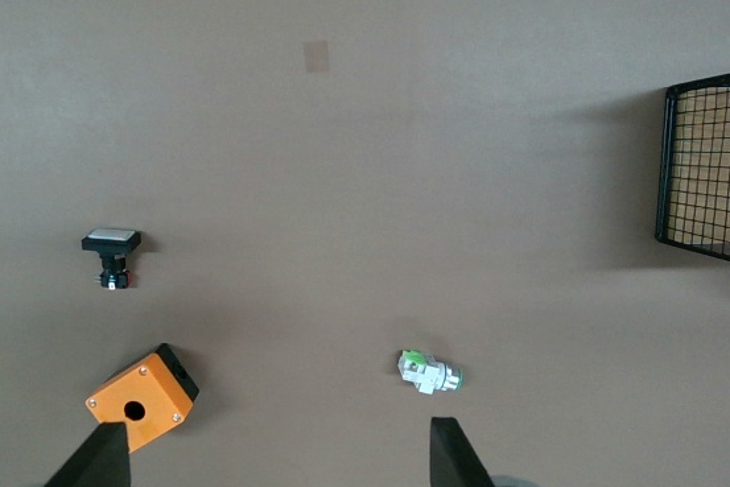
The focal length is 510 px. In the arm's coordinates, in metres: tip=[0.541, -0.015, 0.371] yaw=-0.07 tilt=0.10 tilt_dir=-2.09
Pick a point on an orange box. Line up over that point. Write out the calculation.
Orange box: pixel (149, 396)
Spot straight below the gripper: (319, 233)
Offset right in the picture ≈ -0.172 m
Offset up in the picture ≈ -0.151 m
Picture right, in the arm's axes = (cos(yaw), sin(yaw)) = (cos(-0.07), sin(-0.07)) = (0.998, -0.070)
Picture up, in the arm's axes = (-sin(yaw), cos(yaw)) = (0.070, 0.998)
Move = offset right × picture right + offset up × picture up = -0.172 × (0.998, -0.070) + (-0.151) × (0.070, 0.998) = (-0.182, -0.139) m
Target = tip + move = (0.541, -0.015) + (-0.182, -0.139) = (0.359, -0.154) m
Length of the move = √((-0.182)² + (-0.139)²) = 0.229 m
Lined up before moving (within 0.02 m)? 0.229 ≥ 0.02, so no
